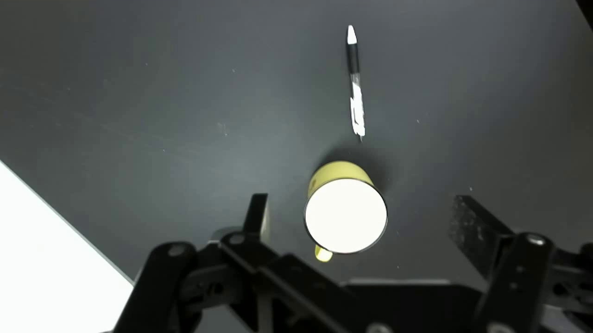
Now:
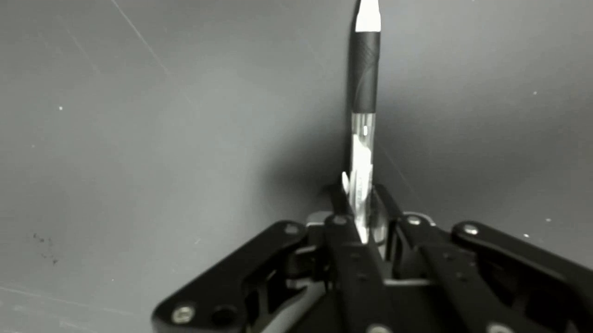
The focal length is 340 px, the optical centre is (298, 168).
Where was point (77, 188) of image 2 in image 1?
[237, 104]
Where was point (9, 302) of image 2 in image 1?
[205, 155]
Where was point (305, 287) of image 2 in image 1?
on the gripper
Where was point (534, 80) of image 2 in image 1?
[419, 57]
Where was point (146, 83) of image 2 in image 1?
[267, 61]
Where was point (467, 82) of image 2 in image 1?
[393, 58]
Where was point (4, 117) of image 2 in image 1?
[210, 75]
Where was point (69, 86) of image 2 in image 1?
[237, 62]
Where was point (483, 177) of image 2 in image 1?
[401, 97]
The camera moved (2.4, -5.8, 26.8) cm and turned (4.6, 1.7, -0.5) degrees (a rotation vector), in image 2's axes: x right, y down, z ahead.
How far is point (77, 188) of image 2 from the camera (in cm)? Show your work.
Same point in image 1: (237, 104)
Lens distortion: small
Without the rotation = (237, 104) rotated by (-4.6, -1.7, 0.5) degrees = (228, 131)
Disparity in x = 228 - 77 = 151 px
Pixels from centre = 228 - 298 = -70 px
Depth = (focal length * move right - pixels from centre * move ahead) / disparity = (340 * 2.4 - (-70) * 26.8) / 151 = (816 - (-1876)) / 151 = 2692 / 151 = 17.8 cm
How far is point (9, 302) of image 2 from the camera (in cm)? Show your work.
Same point in image 1: (205, 155)
Lens distortion: small
Without the rotation = (205, 155) rotated by (-4.6, -1.7, 0.5) degrees = (194, 181)
Disparity in x = 194 - 9 = 185 px
Pixels from centre = 194 - 298 = -104 px
Depth = (focal length * move right - pixels from centre * move ahead) / disparity = (340 * 2.4 - (-104) * 26.8) / 185 = (816 - (-2787.2)) / 185 = 3603.2 / 185 = 19.5 cm
